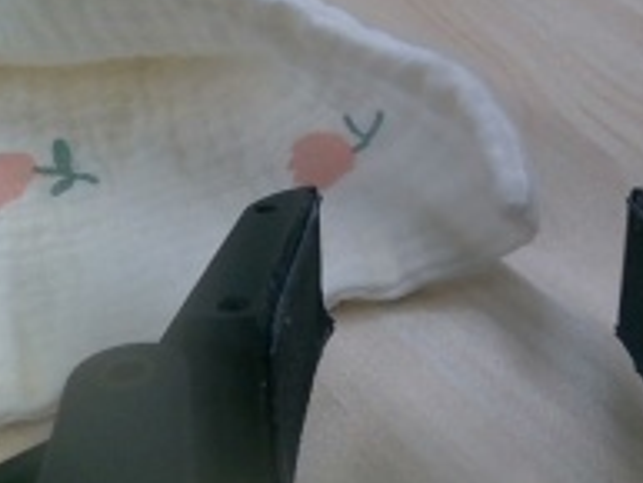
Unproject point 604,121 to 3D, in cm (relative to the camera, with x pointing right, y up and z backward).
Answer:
(5.9, 2.5, -14.3)

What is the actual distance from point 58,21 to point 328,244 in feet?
0.24

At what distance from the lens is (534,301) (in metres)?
0.13

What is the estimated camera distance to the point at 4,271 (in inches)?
6.37

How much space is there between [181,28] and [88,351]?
0.205 ft

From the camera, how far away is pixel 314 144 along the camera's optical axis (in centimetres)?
14.5

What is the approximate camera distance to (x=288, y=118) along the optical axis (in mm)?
150

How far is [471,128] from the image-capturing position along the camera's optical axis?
0.361 feet

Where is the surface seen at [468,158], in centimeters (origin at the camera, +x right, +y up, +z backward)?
(2.3, 1.3, -11.2)

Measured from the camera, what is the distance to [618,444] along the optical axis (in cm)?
11.3

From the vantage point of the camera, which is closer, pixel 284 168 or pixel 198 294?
pixel 198 294

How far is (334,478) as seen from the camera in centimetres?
12.4

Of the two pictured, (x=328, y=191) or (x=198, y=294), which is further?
(x=328, y=191)

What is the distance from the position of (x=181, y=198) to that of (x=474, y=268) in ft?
0.20

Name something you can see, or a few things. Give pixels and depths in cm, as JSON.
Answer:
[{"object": "cloth", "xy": [441, 184], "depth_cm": 11.9}]

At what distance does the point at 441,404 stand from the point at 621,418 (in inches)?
1.18

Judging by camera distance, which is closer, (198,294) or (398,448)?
(198,294)

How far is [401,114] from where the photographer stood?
0.12 meters
